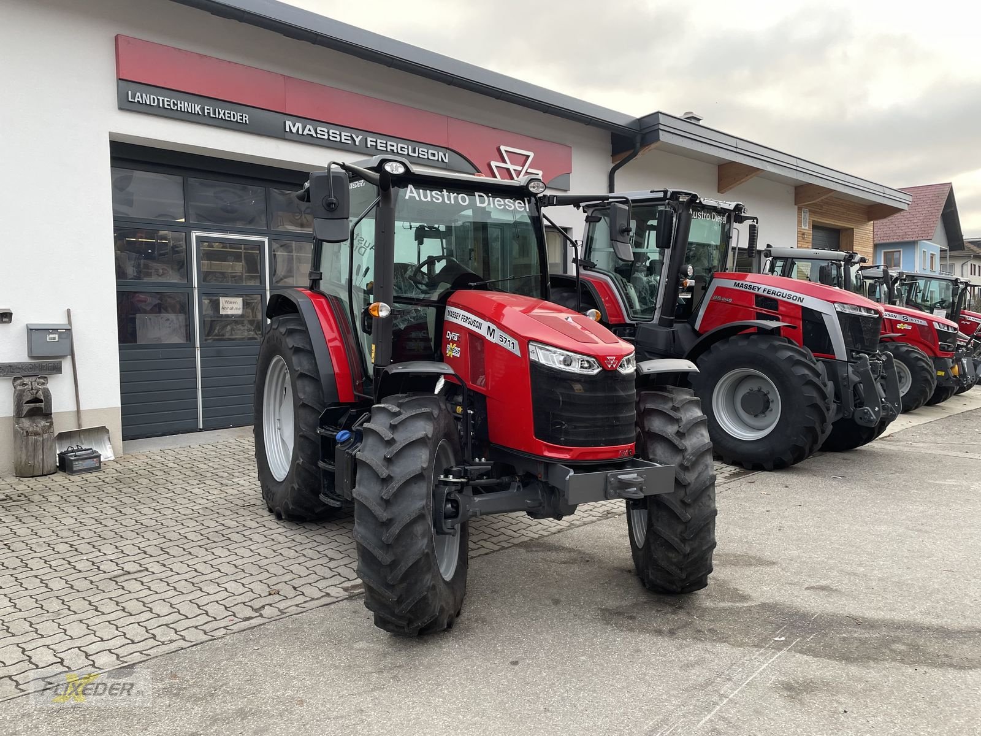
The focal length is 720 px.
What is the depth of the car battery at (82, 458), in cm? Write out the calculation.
Endpoints: (57, 461), (100, 458)
True size ≈ 38.9 cm
Size in the image = √((100 − 57)² + (461 − 458)²) = 43 px
Depth = focal length × true size ÷ size in the image = 720 × 38.9 ÷ 43 = 651.3 cm
